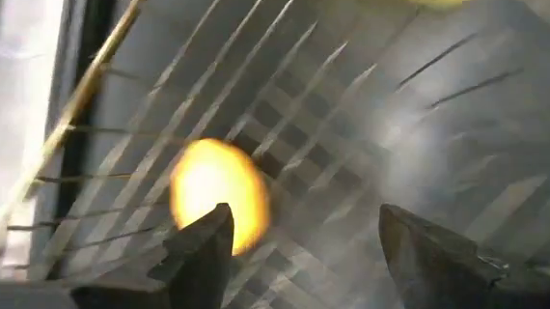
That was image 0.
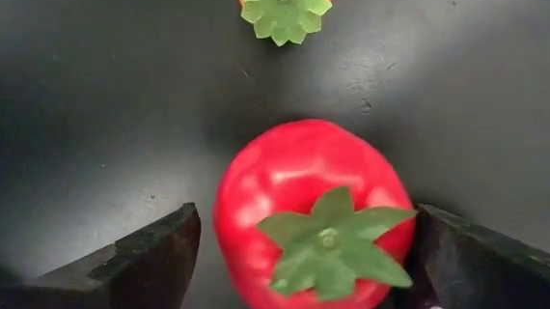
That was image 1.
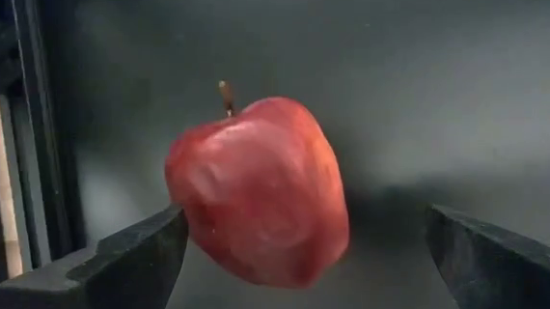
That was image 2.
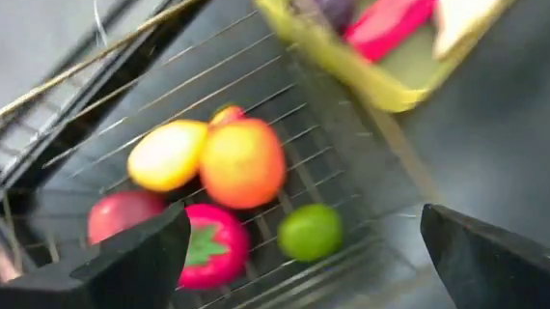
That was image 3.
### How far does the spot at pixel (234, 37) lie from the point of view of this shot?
~348 millimetres

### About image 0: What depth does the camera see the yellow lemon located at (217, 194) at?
~190 millimetres

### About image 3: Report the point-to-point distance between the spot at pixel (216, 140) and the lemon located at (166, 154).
~51 millimetres

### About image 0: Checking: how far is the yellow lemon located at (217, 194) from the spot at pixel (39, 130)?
~168 millimetres

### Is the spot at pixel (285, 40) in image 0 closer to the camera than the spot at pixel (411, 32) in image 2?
no

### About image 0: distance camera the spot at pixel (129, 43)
~249 millimetres

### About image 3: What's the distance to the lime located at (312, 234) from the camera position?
~244 millimetres

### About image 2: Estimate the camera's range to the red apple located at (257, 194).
~113 millimetres

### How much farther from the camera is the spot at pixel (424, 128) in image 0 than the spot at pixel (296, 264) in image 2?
107 millimetres

